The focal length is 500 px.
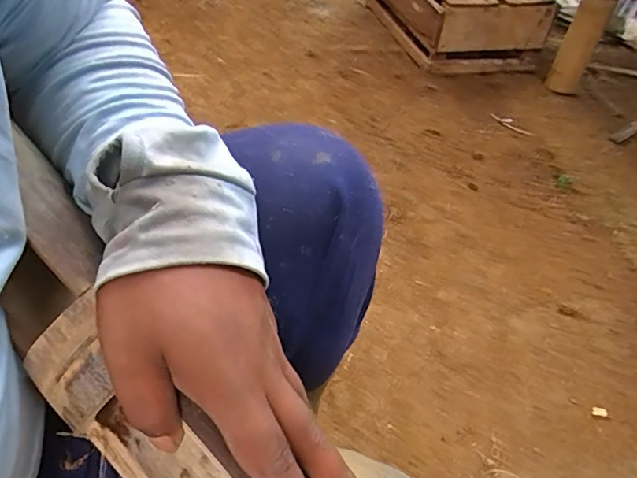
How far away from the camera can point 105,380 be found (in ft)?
0.790

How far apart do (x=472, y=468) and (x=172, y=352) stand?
599mm

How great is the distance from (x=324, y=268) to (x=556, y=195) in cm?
93.5

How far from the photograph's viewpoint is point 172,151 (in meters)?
0.253

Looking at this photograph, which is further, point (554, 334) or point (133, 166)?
point (554, 334)

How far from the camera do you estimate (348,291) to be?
362 mm

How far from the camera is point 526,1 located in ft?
4.428

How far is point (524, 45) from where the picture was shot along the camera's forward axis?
1406 millimetres

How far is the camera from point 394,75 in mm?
1430

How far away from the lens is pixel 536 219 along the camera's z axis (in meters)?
1.032

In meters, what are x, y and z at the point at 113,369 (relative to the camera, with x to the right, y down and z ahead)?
(-0.091, 0.058, 0.221)

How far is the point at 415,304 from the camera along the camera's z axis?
0.864 metres

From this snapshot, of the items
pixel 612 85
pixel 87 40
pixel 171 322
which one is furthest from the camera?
pixel 612 85

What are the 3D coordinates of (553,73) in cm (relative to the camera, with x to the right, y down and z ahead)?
(63.6, -45.0, 135.7)

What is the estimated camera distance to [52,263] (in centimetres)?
25.2

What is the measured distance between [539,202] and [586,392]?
438mm

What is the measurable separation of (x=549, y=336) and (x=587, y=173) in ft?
1.691

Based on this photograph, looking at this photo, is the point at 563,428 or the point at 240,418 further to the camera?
the point at 563,428

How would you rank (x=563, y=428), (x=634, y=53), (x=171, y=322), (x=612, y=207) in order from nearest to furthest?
(x=171, y=322)
(x=563, y=428)
(x=612, y=207)
(x=634, y=53)

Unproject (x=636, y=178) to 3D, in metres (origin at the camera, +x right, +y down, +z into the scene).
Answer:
(0.734, -0.141, 1.164)

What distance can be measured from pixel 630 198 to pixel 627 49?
2.769ft

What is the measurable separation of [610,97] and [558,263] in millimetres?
713

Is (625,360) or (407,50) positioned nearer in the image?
(625,360)
